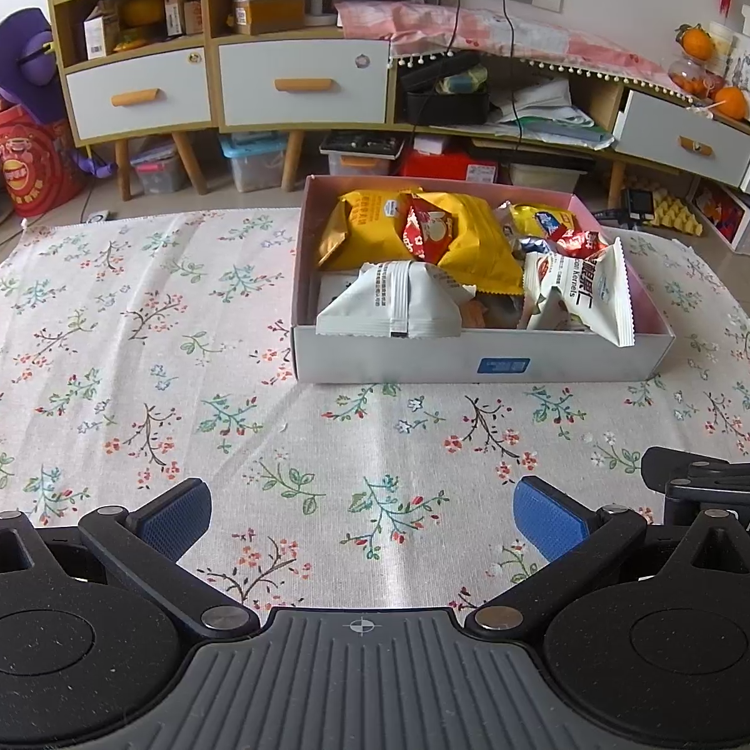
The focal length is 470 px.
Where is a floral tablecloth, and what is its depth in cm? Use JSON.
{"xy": [112, 344], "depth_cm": 30.8}
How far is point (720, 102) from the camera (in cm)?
85.4
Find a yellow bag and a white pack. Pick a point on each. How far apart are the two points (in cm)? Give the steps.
Yellow bag: at (462, 230), depth ≈ 30.7 cm
White pack: at (394, 307), depth ≈ 24.3 cm
Difference across the image ≈ 8.1 cm
Depth difference = 30.7 - 24.3 = 6.4 cm
Distance = sqrt(difference across the image^2 + depth difference^2) = sqrt(8.1^2 + 6.4^2) = 10.3 cm
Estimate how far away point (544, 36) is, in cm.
80.5
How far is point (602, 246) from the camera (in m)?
0.322
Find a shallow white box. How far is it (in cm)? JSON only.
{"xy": [413, 363], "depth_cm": 27.2}
